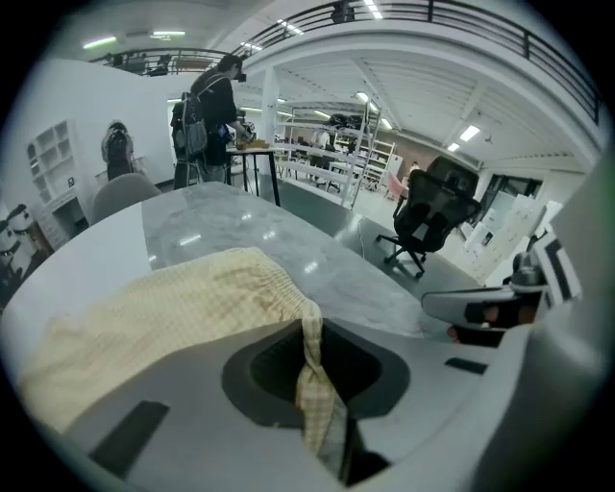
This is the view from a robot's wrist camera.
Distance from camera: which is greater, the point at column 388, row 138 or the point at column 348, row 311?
point at column 388, row 138
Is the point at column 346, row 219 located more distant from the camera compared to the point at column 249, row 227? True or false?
true
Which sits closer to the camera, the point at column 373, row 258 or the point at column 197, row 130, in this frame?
point at column 197, row 130
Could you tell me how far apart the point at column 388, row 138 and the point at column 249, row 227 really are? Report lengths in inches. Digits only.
272.9
